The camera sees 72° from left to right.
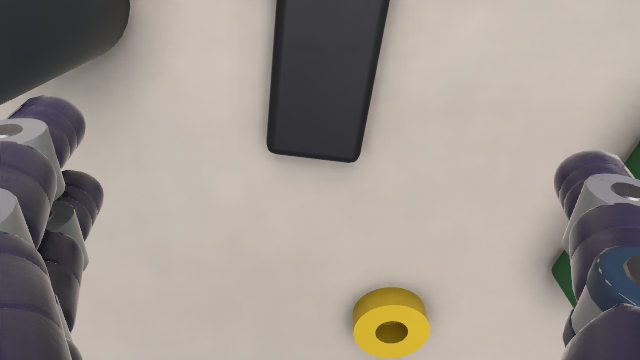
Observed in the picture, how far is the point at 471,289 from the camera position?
408mm

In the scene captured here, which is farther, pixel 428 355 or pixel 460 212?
pixel 428 355

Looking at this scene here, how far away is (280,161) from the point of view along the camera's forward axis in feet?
1.127

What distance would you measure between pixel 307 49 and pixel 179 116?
111 mm

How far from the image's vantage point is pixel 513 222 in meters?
0.369

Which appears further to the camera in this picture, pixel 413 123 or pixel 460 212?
pixel 460 212

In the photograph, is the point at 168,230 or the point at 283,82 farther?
the point at 168,230

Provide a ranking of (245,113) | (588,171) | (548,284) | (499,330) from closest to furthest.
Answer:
(588,171) < (245,113) < (548,284) < (499,330)

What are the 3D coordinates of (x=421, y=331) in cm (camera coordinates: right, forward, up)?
(9.3, 40.5, -13.9)

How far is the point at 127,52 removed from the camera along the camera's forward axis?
0.303 meters

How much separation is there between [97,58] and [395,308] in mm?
308

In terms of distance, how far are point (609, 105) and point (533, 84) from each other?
6.0 centimetres

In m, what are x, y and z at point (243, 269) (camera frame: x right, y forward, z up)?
(-0.069, 0.400, -0.081)

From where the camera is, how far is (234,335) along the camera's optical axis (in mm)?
444

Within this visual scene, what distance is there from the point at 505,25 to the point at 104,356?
0.482m

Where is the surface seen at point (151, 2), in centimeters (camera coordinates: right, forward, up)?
(-10.9, 28.6, 11.5)

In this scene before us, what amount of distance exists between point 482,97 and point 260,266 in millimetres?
233

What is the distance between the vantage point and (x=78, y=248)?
0.107 metres

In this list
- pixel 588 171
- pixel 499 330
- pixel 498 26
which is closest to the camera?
pixel 588 171

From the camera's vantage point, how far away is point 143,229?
379mm

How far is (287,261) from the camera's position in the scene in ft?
1.293

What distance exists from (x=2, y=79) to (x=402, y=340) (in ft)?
1.191

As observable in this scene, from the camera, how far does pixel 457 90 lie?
31.2 centimetres
